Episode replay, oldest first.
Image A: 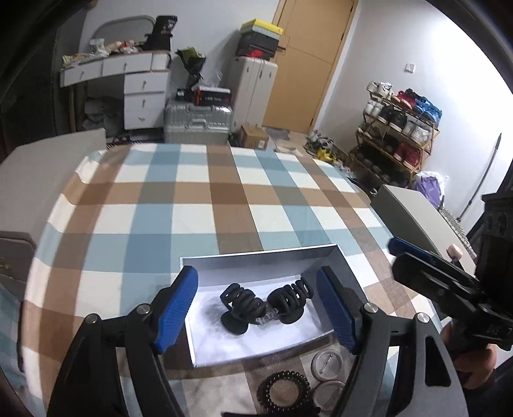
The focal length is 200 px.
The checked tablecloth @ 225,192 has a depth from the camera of 13.8 inches.
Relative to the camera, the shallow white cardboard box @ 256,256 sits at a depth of 7.6 inches.
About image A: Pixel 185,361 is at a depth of 5.8 inches.
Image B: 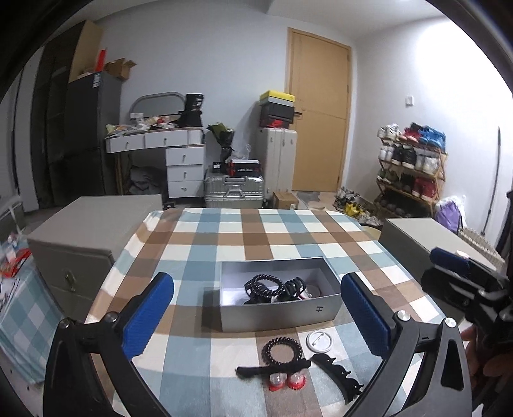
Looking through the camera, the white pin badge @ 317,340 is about 9.5 inches away.
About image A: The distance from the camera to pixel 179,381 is 5.1 inches.
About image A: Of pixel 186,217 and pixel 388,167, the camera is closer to pixel 186,217.
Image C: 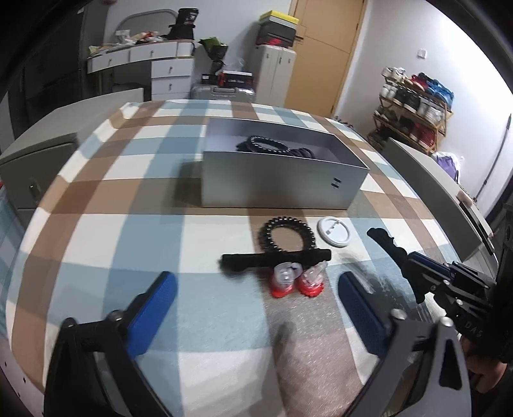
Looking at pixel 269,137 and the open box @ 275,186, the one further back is pixel 269,137.
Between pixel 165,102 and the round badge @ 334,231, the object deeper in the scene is pixel 165,102.
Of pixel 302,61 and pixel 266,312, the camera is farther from pixel 302,61.
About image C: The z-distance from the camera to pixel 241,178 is 7.1 inches.
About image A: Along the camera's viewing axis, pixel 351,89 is 66.1 inches out.
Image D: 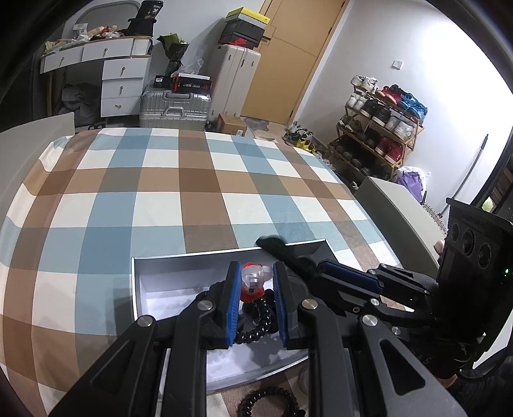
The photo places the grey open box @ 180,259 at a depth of 5.3 inches.
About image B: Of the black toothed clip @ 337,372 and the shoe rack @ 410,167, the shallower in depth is the black toothed clip.
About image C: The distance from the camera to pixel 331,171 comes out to 7.4 inches.
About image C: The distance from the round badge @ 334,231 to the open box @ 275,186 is 3.2 inches.
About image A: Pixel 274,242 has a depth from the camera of 11.6 inches.
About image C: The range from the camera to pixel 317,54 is 61.8 inches.
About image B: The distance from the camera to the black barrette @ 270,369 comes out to 7.4 inches.
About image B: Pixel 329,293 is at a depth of 11.8 inches.
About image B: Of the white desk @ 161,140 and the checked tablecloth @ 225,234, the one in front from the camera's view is the checked tablecloth.
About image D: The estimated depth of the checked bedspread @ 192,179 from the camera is 11.6 inches.
